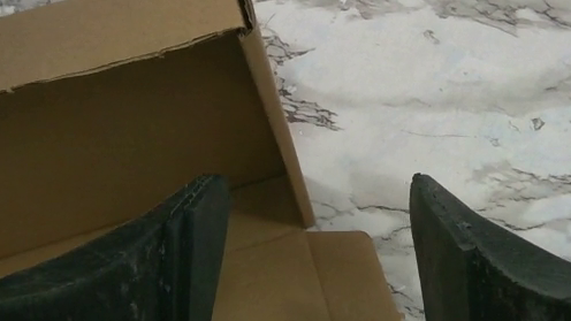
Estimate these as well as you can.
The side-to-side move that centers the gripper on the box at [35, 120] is 84mm left.
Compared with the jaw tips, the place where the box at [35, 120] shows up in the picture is higher.
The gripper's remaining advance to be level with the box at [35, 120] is 14mm.
